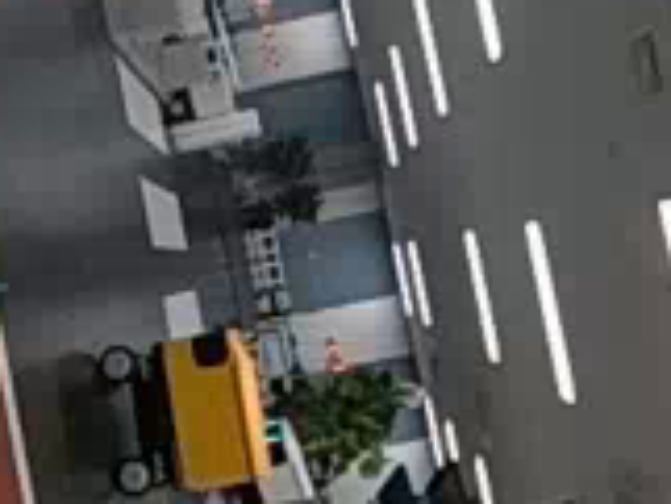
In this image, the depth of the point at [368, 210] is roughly 10.63 meters.
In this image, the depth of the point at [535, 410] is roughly 7.76 meters.
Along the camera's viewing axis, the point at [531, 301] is 7.20 meters out.
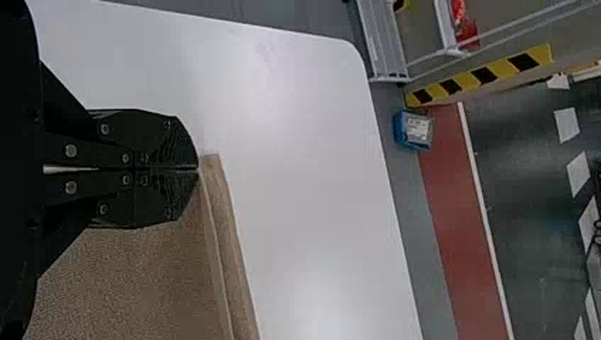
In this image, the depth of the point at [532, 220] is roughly 3.51 meters.
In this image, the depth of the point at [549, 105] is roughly 4.87 meters.
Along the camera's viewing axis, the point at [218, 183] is 0.29 meters out.
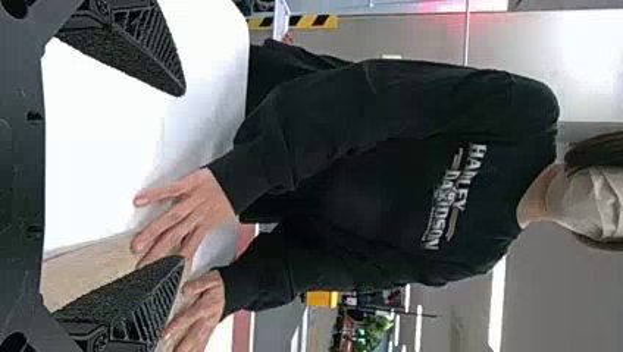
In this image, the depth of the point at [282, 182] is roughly 0.45 meters.
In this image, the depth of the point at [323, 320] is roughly 8.24 meters.
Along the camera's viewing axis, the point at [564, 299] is 2.59 meters out.
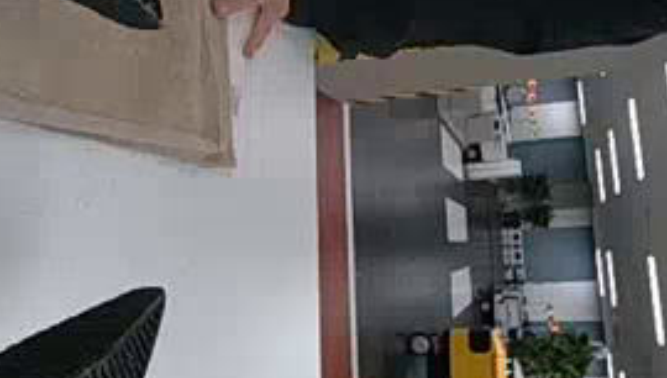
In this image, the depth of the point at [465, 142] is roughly 8.33 meters.
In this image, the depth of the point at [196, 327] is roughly 0.36 meters.
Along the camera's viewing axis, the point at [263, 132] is 0.47 meters out.
